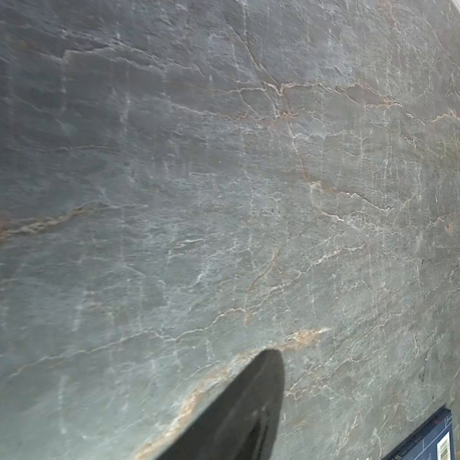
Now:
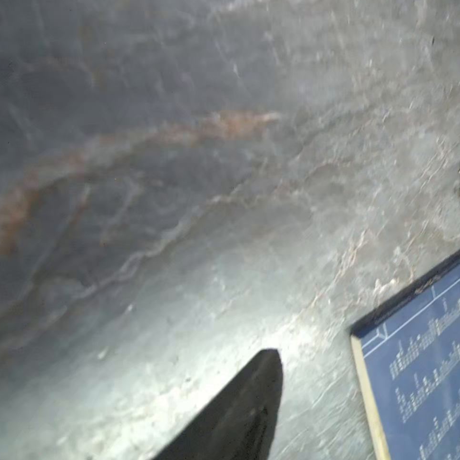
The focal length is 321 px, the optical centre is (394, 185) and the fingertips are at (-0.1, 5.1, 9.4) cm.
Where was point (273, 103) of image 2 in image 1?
[326, 321]
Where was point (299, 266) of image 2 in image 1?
[314, 446]
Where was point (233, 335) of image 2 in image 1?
out of view
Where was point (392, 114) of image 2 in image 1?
[390, 319]
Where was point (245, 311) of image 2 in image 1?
out of view
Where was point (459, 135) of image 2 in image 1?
[429, 330]
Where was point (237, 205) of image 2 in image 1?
[291, 398]
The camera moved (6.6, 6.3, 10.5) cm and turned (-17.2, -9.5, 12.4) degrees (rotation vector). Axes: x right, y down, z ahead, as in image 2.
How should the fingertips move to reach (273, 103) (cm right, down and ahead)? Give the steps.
In image 1: (326, 321)
Lens distortion: small
Corrected for the turn = (326, 321) rotated by (17.2, 9.5, -12.4) degrees = (401, 221)
Parallax in x = 401 − 273 = 128 px
Pixels from centre = 401 − 394 = 7 px
Depth = (focal length × move right − pixels from centre × move ahead) ÷ parallax = (321 × 6.6 − 7 × 10.5) ÷ 128 = (2118.6 − 73.5) ÷ 128 = 2045.1 ÷ 128 = 16.0 cm
Right of the camera ≈ -6.0 cm
Down from the camera ≈ -3.8 cm
Offset = (right, down, depth) − fingertips = (-6.0, -3.8, 16.0) − (-0.1, 5.1, 9.4) = (-5.9, -8.9, 6.6) cm
Between the fingers? no
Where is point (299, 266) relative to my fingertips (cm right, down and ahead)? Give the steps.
In image 1: (314, 446)
Lens distortion: small
Corrected for the turn = (314, 446) rotated by (17.2, 9.5, -12.4) degrees = (415, 316)
Parallax in x = 415 − 299 = 116 px
Pixels from centre = 415 − 394 = 21 px
Depth = (focal length × move right − pixels from centre × move ahead) ÷ parallax = (321 × 6.6 − 21 × 10.5) ÷ 116 = (2118.6 − 220.5) ÷ 116 = 1898.1 ÷ 116 = 16.4 cm
Right of the camera ≈ -4.8 cm
Down from the camera ≈ 3.8 cm
Offset = (right, down, depth) − fingertips = (-4.8, 3.8, 16.4) − (-0.1, 5.1, 9.4) = (-4.7, -1.3, 7.0) cm
Between the fingers? no
